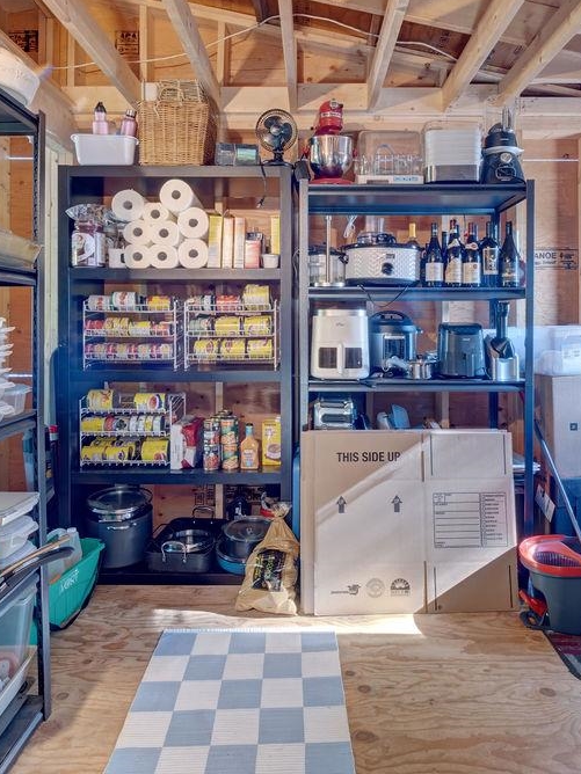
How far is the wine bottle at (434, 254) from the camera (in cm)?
216.2
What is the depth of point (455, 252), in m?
2.123
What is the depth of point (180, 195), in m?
2.115
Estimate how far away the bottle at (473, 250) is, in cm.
217.0
